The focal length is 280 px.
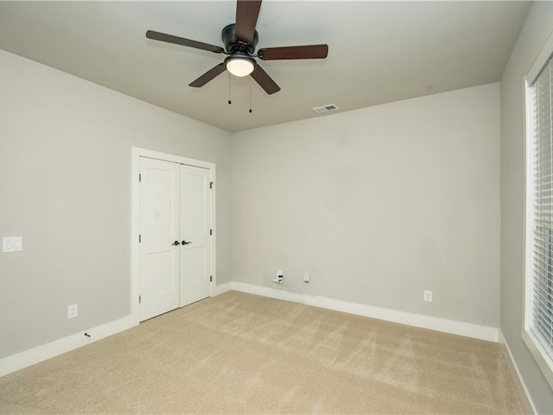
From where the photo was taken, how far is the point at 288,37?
2.32m

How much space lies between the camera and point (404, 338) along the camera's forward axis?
322cm

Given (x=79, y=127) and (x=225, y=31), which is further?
(x=79, y=127)

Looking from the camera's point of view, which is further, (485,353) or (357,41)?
(485,353)

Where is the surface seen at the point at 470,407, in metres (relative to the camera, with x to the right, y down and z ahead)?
(1.43, 1.47, 2.13)

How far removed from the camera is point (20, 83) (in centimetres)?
258

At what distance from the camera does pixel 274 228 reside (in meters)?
4.70

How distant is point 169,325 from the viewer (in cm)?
351

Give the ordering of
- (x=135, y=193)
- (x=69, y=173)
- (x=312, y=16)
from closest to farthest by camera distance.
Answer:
(x=312, y=16)
(x=69, y=173)
(x=135, y=193)

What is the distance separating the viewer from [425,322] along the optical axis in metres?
3.51

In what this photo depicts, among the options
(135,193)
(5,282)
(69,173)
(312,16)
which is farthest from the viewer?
(135,193)

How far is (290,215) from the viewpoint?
4558mm

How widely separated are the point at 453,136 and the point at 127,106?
156 inches

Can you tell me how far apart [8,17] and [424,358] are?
4532 mm

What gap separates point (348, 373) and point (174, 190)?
124 inches

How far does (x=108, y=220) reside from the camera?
3299mm

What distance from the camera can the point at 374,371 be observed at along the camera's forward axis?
8.41ft

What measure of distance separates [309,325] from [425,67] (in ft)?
10.3

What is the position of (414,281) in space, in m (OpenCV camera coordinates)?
(1.72, 0.92, 3.60)

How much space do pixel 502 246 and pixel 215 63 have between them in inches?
137

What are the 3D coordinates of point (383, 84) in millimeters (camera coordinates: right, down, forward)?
(1197, -1371, 3199)

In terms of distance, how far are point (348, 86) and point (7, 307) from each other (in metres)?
4.01

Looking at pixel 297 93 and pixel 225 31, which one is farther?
pixel 297 93
